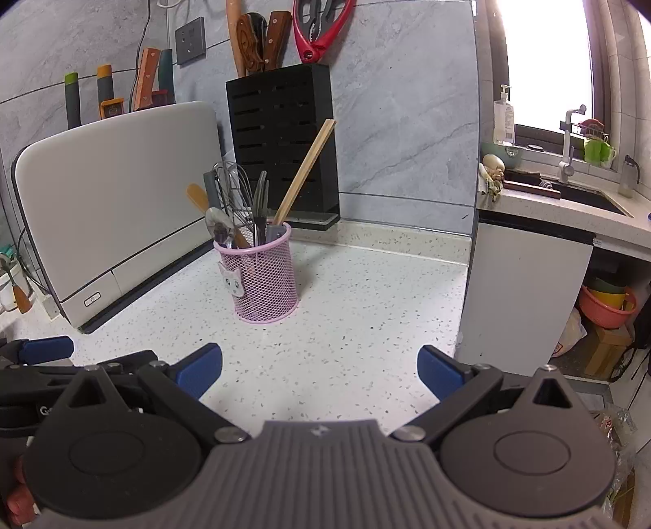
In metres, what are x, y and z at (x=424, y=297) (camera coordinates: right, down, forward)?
(0.129, 0.029, 0.362)

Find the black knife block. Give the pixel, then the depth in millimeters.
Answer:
[285, 142], 417 millimeters

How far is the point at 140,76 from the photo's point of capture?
0.34m

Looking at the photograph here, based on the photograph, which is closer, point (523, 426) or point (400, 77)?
point (523, 426)

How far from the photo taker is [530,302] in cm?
84.8

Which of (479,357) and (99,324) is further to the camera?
(479,357)

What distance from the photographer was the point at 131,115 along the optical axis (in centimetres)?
33.5

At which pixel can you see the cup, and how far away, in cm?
[262, 276], 31.6 cm

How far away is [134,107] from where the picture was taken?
1.153ft

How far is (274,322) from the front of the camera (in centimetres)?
34.6

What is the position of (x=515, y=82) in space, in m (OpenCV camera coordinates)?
(0.933, -0.915, 1.016)

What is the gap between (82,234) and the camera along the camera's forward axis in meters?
0.31

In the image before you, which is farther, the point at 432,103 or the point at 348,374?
the point at 432,103

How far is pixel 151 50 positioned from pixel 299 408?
0.54m

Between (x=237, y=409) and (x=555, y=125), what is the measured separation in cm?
150.3

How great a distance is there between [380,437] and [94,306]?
1.466 feet

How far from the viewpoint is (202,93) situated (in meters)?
0.49

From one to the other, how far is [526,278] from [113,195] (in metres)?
1.07

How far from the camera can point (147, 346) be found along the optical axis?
31.9 cm
